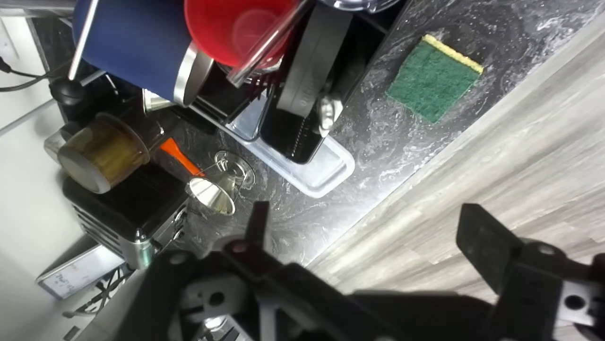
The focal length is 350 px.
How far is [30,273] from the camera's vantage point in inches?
41.45

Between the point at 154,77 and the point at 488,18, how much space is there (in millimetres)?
313

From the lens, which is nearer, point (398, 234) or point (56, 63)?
point (56, 63)

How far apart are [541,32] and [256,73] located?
0.264 meters

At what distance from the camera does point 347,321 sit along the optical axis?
7.4 centimetres

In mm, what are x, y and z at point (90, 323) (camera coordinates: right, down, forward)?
(-825, 592, 1357)

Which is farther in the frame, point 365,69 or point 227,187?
point 227,187

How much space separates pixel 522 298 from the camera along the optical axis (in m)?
0.086

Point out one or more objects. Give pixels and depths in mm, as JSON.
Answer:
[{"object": "flat dark bar", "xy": [314, 62], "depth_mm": 204}, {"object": "toaster", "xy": [133, 199], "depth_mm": 890}]

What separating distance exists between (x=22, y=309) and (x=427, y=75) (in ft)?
4.586

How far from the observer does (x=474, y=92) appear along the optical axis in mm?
381

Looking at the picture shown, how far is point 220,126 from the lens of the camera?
1.204ft

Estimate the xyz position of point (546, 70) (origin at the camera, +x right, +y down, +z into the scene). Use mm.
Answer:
(795, -329, 1132)

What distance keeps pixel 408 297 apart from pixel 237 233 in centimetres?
96.3

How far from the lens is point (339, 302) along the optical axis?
0.083m

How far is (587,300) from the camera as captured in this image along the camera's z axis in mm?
112

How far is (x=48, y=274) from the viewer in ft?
3.667

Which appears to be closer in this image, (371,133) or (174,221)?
(371,133)
